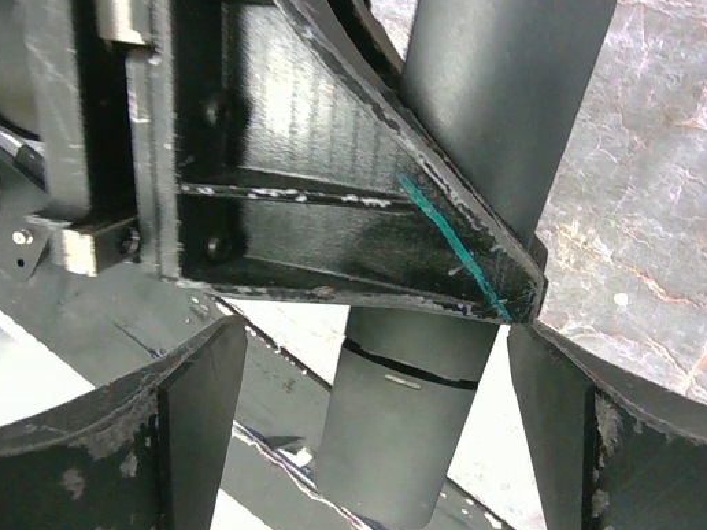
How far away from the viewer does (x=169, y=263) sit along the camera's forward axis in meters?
0.118

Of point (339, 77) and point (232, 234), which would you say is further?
point (232, 234)

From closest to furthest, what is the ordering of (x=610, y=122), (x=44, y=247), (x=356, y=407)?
(x=356, y=407), (x=610, y=122), (x=44, y=247)

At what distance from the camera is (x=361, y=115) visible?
10.8 cm

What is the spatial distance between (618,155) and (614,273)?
0.061 m

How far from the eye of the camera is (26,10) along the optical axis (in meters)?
0.099

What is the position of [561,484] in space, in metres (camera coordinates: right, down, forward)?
(0.043, 0.045, 0.108)

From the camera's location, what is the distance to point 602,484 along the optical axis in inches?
3.42

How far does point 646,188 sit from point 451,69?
199 mm

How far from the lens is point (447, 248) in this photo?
11.4cm

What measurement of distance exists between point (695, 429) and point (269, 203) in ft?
0.300

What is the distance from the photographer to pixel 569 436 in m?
0.102

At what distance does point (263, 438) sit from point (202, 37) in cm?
29.9

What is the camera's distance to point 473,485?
1.063ft

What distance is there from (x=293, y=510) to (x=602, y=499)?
0.313m

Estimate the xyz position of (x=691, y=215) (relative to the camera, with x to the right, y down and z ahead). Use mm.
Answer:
(169, -25, 256)

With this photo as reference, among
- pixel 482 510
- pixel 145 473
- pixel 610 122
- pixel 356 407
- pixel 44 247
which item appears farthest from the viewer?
pixel 44 247

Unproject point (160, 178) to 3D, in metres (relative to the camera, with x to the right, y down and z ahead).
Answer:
(-0.039, -0.017, 0.110)

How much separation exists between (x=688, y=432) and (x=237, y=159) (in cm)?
9.8

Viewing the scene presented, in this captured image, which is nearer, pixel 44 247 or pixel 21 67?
pixel 21 67

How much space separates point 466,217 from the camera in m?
0.110

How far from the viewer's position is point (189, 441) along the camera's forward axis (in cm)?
10.9

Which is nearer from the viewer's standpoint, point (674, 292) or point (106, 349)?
point (674, 292)
